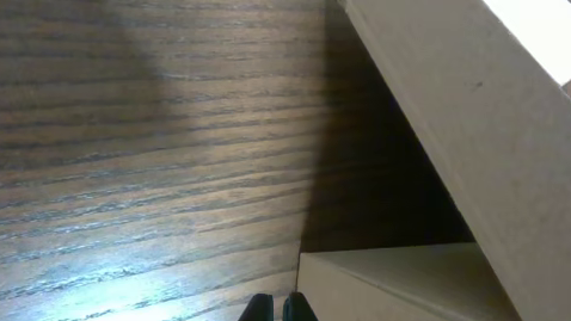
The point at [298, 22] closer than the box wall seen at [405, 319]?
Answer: No.
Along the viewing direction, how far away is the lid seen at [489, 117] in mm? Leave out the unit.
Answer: 115
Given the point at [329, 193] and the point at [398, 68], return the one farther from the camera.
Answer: point at [329, 193]
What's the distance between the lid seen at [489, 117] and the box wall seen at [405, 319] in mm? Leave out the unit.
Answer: 66
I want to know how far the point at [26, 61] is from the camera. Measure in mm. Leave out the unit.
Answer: 120
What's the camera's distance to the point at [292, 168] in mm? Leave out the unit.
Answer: 177
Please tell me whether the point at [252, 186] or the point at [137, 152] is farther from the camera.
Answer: point at [252, 186]
